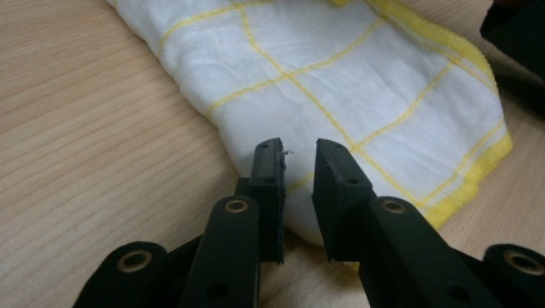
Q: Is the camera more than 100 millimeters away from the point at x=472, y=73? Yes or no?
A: Yes
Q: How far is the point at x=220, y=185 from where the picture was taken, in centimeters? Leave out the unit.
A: 11.5
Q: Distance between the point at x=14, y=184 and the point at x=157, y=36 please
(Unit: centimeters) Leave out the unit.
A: 8.6
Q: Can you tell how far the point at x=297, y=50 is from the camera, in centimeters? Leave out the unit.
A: 15.9
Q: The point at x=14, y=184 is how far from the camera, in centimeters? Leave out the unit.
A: 10.0
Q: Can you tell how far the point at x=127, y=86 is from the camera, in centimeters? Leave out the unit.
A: 13.0
